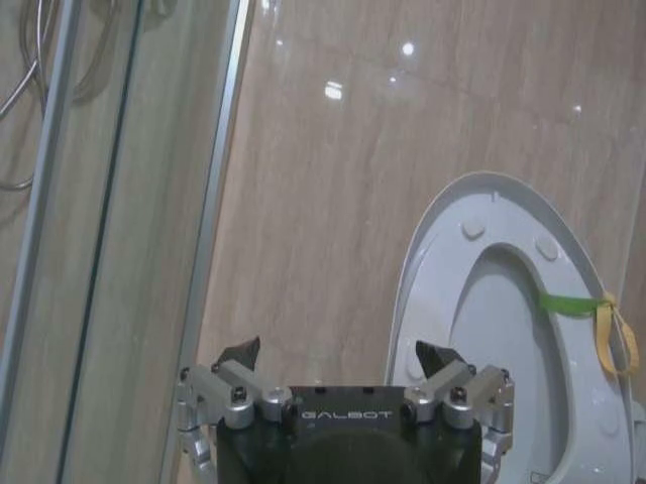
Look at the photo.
Estimate the real-world distance between pixel column 532, row 49 and pixel column 311, row 106.
approximately 22.8 inches
Estimate the real-world distance between pixel column 503, row 320 and pixel column 403, row 371.
approximately 9.1 inches
Estimate the real-world distance between pixel column 278, row 100 and pixel column 567, row 57.
approximately 29.3 inches
